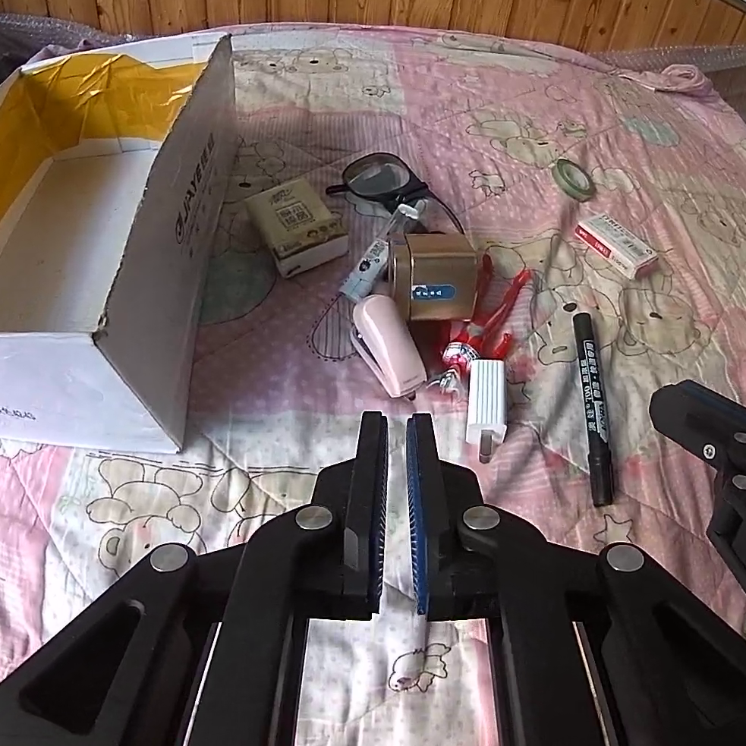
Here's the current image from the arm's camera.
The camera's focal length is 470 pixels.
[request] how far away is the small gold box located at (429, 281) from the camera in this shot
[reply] 28.4 centimetres, roughly.
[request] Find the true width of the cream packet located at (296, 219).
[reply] The cream packet located at (296, 219): about 5.4 centimetres.
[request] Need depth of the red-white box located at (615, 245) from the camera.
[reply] The depth is 36.0 centimetres.
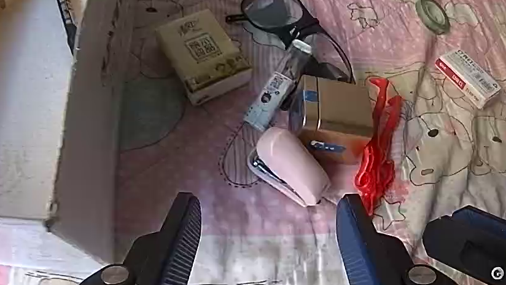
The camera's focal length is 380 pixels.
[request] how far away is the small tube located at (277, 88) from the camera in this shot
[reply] 29.9 centimetres, roughly.
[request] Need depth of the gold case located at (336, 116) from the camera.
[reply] The depth is 26.0 centimetres.
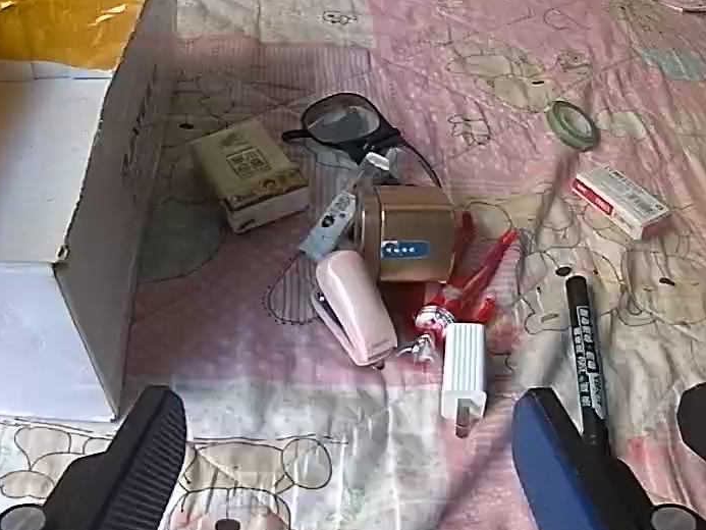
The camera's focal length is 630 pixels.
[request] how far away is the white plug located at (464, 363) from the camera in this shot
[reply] 31.2 centimetres, roughly.
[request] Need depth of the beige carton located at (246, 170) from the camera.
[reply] The depth is 39.4 centimetres.
